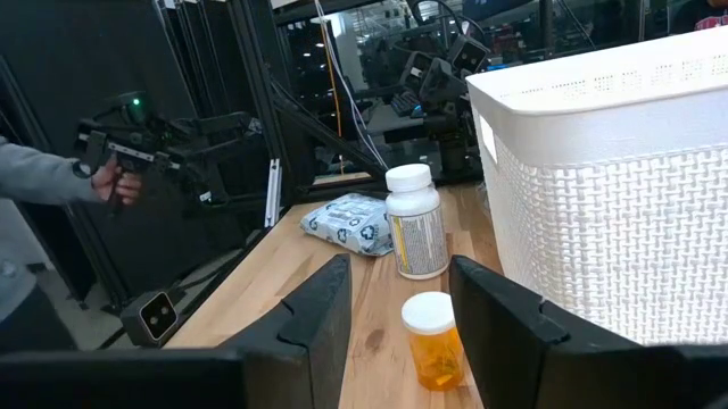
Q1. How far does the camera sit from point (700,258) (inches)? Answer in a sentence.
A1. The camera is separated from point (700,258) by 6.7 inches.

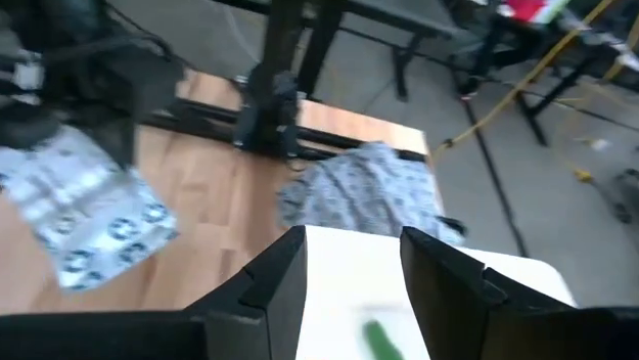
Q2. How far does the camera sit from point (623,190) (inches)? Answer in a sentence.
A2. The camera is separated from point (623,190) by 109.0 inches.

